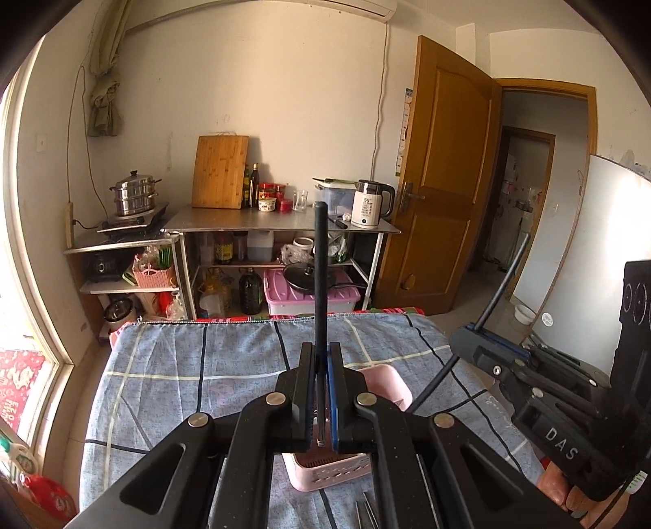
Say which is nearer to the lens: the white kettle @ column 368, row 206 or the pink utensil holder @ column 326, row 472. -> The pink utensil holder is the nearer one.
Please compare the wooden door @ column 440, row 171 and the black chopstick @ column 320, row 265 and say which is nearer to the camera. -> Going with the black chopstick.
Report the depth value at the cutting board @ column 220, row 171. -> Looks like 1.24 m.
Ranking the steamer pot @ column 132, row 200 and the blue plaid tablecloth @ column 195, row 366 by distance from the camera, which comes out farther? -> The steamer pot sits farther back.
